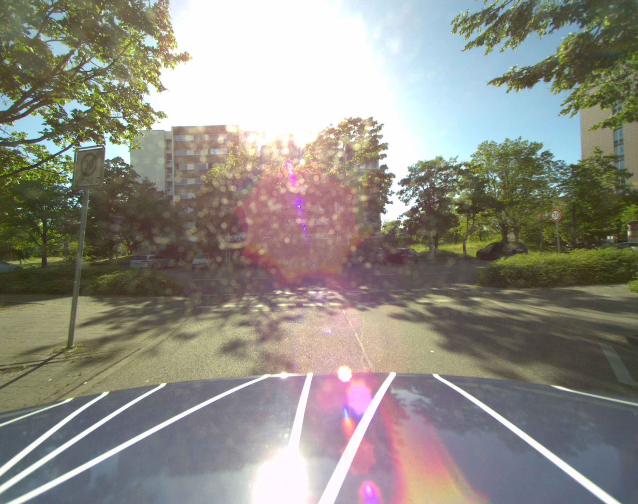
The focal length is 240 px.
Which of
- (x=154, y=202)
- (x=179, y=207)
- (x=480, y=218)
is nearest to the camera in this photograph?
(x=154, y=202)

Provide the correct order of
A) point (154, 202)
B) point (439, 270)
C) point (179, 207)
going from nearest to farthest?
1. point (439, 270)
2. point (154, 202)
3. point (179, 207)

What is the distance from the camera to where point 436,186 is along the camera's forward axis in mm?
33250

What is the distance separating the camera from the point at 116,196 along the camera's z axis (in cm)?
2936

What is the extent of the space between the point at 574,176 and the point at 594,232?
38.1 metres

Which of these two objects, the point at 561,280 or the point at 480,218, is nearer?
the point at 561,280

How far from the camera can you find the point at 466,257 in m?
27.9

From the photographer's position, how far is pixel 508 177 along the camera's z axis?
29.6 meters

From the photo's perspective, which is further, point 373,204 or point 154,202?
point 154,202

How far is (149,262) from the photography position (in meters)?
20.5

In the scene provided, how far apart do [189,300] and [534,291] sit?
1120 cm

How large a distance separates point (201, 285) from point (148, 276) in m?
2.65

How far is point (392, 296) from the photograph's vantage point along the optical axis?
804 centimetres

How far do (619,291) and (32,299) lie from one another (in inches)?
709

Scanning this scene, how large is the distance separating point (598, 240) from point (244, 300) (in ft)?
253

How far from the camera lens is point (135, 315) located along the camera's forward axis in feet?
19.7

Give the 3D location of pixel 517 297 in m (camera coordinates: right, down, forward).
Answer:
(5.93, 1.36, 7.56)

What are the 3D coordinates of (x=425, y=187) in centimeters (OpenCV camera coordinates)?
(1387, -845, 3260)

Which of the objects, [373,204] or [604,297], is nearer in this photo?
[604,297]

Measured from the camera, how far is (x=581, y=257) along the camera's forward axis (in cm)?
927

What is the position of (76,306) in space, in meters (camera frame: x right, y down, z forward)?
(-7.01, 1.56, 6.79)

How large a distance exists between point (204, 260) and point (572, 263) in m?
22.7

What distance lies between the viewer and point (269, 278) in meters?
13.7
